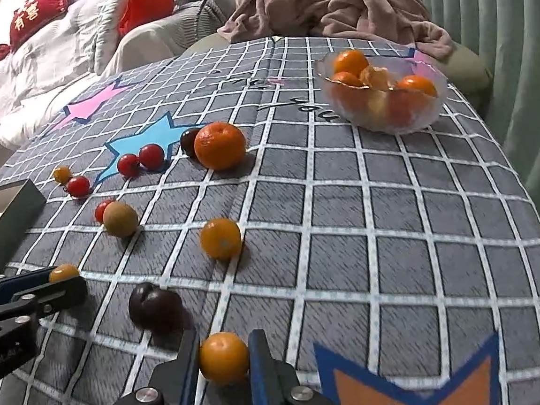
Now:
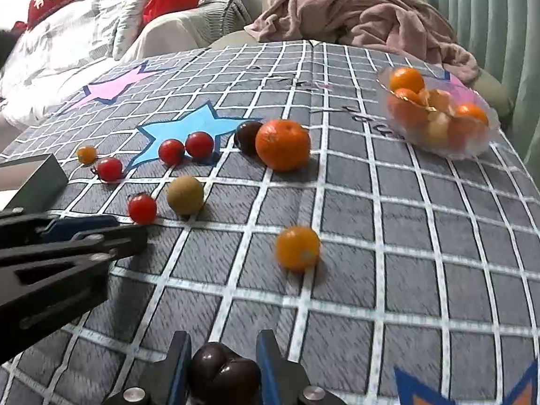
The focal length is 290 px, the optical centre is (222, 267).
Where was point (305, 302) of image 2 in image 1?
[228, 286]
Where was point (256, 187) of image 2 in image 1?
[196, 187]
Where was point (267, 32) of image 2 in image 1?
[237, 32]
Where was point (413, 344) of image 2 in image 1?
[335, 320]
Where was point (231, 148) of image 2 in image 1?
[181, 154]
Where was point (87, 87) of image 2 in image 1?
[67, 107]
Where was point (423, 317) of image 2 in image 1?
[349, 293]
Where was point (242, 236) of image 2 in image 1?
[180, 233]
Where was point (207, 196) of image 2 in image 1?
[155, 201]
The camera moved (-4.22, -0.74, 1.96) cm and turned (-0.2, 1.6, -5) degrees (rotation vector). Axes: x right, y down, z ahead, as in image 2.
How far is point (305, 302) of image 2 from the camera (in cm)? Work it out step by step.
In image 1: (228, 286)
Lens distortion: small
With the camera's turn undone = (228, 286) rotated by (0.2, -1.6, 5) degrees = (218, 285)
Shift in x = 218 - 305 = -87 px
Pixels from centre = 218 - 222 = -4 px
Depth = (focal length * move right - pixels from centre * move ahead) / shift = (290 * (-4.22) - (-4) * 1.96) / (-87) = (-1223.8 - (-7.84)) / (-87) = -1215.96 / (-87) = 14.0 cm
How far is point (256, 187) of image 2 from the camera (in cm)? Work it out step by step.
In image 1: (196, 187)
Lens distortion: small
With the camera's turn undone = (196, 187) rotated by (0.2, -1.6, 5) degrees = (195, 183)
Shift in x = 195 - 256 = -61 px
Pixels from centre = 195 - 222 = -27 px
Depth = (focal length * move right - pixels from centre * move ahead) / shift = (290 * (-4.22) - (-27) * 1.96) / (-61) = (-1223.8 - (-52.92)) / (-61) = -1170.88 / (-61) = 19.2 cm
